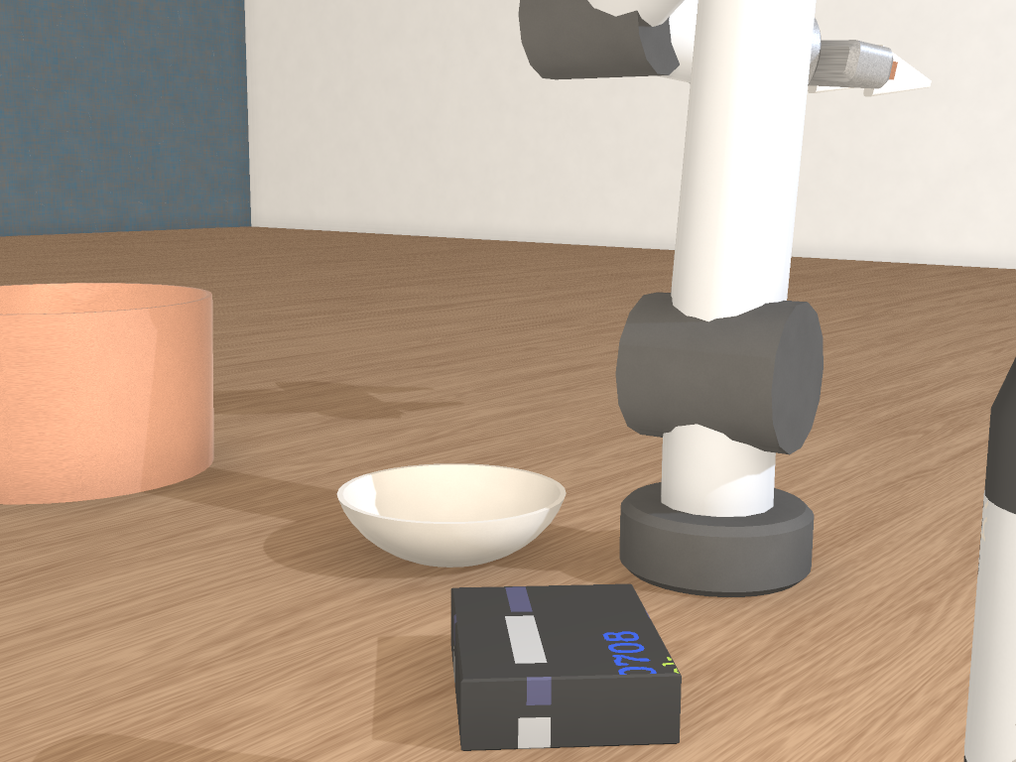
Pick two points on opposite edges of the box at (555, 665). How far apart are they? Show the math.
Real size ≈ 7.9 cm
Edge pixels: (453, 669), (673, 662)
Size in pixels = sqrt((673 - 453)^2 + (669 - 662)^2) = 220 px
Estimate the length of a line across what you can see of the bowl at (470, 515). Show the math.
Real size ≈ 10.5 cm
Edge pixels: (346, 515), (555, 515)
Size in pixels = 555 - 346 = 209 px
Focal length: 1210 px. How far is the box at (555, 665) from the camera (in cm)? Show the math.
Depth = focal length * real size / size in pixels = 1210 * 7.9 / 220 = 43.5 cm
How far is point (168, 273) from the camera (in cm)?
230.1
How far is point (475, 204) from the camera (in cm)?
346.3
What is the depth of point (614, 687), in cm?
42.3
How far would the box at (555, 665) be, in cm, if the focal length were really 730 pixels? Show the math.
Depth = focal length * real size / size in pixels = 730 * 7.9 / 220 = 26.2 cm
